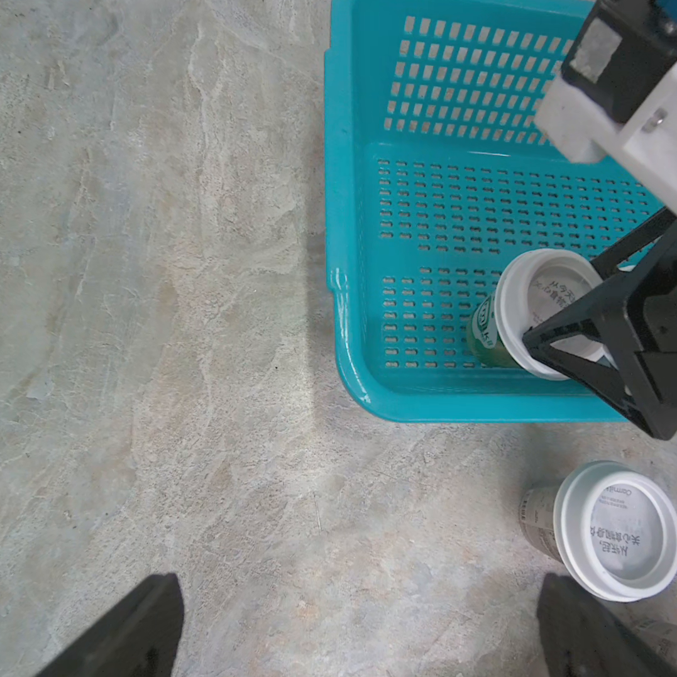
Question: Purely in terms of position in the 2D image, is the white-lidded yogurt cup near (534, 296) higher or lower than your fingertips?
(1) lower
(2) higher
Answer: 2

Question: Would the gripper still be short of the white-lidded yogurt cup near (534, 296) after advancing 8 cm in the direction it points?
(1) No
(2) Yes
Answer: 2

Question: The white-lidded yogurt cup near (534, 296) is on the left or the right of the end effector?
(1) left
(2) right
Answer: 2

